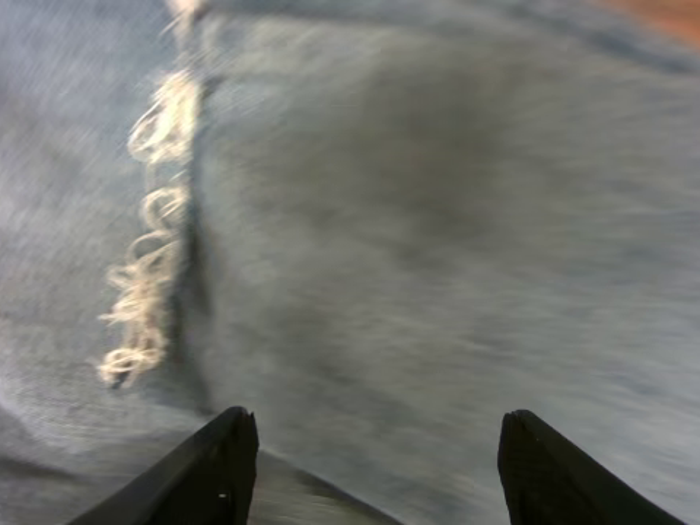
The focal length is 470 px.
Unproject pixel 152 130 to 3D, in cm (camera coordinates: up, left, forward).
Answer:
(4.5, 6.7, 16.5)

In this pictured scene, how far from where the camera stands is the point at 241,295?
172mm

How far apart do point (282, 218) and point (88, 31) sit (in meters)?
0.089

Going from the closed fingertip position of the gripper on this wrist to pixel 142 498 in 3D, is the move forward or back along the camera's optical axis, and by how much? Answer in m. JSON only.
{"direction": "back", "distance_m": 0.034}

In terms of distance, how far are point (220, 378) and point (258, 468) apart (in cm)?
3.9

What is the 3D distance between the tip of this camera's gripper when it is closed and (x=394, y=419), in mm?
83

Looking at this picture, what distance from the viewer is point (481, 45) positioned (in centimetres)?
14.7

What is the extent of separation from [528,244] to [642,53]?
6.8cm

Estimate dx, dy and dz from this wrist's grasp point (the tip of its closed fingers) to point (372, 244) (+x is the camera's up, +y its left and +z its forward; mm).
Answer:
(41, -3, 68)

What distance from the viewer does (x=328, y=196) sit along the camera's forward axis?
0.531ft

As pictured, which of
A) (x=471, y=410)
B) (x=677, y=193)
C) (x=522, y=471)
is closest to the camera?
(x=522, y=471)

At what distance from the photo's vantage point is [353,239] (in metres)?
0.163

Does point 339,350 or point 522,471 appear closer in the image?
point 522,471

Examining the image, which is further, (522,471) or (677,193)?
(677,193)

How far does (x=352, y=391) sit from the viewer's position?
17.4 centimetres

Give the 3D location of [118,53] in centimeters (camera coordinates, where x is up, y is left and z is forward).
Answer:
(7.0, 7.7, 16.1)

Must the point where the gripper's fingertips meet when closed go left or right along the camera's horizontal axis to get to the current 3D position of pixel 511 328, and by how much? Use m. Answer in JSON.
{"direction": "right", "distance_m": 0.051}

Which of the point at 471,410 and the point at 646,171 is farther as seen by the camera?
the point at 471,410

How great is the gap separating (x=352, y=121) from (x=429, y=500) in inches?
5.61

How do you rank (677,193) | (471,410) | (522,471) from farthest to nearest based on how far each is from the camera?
1. (471,410)
2. (677,193)
3. (522,471)

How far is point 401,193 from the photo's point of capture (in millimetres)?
158

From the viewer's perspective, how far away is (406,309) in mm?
166

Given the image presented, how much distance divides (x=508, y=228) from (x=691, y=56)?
76 mm

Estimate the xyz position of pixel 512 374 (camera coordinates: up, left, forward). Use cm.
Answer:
(-4.0, -5.8, 16.5)

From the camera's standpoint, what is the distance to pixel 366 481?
0.180m

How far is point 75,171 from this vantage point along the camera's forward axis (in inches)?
6.74

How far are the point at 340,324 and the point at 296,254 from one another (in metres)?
0.029
